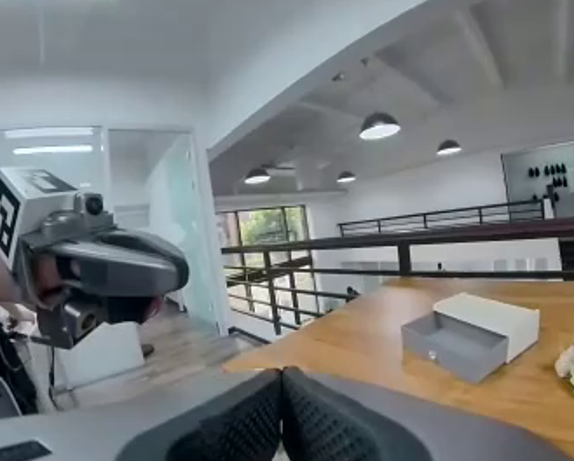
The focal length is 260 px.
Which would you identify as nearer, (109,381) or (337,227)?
(109,381)

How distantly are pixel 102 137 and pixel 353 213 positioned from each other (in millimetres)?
6245

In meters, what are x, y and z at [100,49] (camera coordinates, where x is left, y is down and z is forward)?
(2.024, -1.992, 2.206)

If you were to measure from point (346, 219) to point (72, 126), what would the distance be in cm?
656.7

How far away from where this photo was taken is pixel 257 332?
2.83 metres

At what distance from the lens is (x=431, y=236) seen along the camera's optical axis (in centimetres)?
138.7

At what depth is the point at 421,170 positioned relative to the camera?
19.738ft

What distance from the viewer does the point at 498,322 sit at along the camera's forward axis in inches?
21.68

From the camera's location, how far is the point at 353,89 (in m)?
4.27

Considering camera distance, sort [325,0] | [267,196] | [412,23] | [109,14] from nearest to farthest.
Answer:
[412,23], [325,0], [109,14], [267,196]

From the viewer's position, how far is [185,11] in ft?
7.29

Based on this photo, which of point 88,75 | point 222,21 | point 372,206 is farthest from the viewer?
point 372,206

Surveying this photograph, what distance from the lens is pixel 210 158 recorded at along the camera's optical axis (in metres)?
3.25

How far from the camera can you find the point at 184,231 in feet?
10.76

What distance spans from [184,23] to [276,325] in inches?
135.41

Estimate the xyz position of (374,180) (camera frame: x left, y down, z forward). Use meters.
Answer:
(-2.301, -1.314, 6.769)

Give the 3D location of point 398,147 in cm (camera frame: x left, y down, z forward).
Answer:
(-263.0, -195.5, 586.5)

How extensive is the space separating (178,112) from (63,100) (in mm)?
1254

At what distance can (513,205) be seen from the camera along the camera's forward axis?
194.92 inches

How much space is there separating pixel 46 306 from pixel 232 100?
2862 mm

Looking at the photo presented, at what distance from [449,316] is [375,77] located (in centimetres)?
443.2

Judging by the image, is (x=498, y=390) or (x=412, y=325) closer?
(x=498, y=390)

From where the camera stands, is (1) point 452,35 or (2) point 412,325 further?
(1) point 452,35
